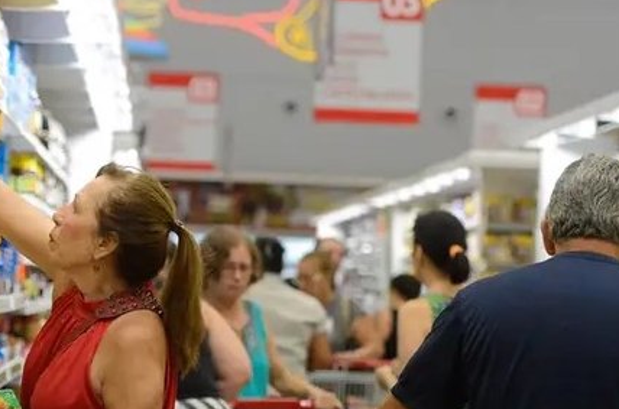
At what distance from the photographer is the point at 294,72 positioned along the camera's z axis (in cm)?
1853

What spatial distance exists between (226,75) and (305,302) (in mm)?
10227

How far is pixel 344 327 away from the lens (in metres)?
13.0

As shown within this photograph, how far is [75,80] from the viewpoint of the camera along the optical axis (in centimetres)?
672

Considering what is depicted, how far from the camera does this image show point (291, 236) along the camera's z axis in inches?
792

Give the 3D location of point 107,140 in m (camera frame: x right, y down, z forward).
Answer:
(-1.11, -0.35, 8.74)

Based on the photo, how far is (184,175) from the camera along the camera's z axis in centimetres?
1728

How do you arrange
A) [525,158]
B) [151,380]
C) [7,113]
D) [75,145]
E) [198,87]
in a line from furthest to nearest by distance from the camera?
[198,87], [525,158], [75,145], [7,113], [151,380]

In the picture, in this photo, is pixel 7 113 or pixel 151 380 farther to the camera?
pixel 7 113

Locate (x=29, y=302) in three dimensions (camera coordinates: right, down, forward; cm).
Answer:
(-103, 36, 583)

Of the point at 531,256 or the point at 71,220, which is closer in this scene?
the point at 71,220

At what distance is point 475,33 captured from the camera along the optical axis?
18.5 m

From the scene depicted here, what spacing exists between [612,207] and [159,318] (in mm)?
913

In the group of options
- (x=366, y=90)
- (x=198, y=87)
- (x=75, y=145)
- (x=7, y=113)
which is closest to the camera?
(x=7, y=113)

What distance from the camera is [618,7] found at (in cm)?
1834

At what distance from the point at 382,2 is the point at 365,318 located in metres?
2.83

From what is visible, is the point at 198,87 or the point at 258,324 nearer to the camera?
the point at 258,324

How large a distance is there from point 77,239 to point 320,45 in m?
8.77

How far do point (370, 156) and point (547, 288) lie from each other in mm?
15856

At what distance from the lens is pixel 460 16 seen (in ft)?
60.6

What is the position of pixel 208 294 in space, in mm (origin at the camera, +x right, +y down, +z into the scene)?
(-404, 360, 6330)

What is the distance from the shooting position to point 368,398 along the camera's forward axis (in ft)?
33.0

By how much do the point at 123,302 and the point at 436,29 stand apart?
15.6m
